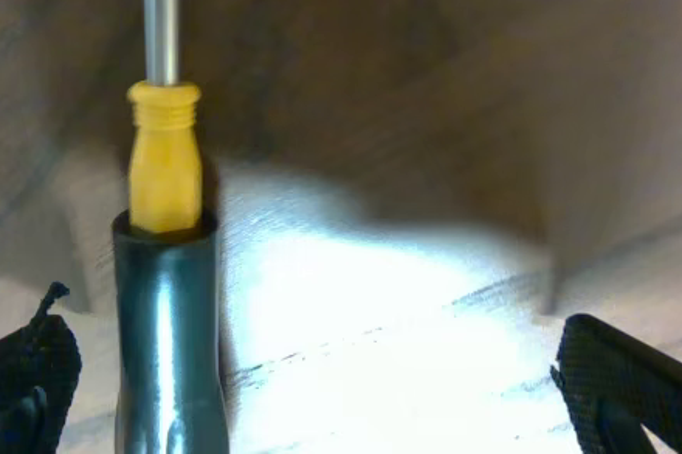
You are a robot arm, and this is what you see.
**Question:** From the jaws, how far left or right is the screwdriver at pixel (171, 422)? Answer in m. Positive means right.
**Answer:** -0.025

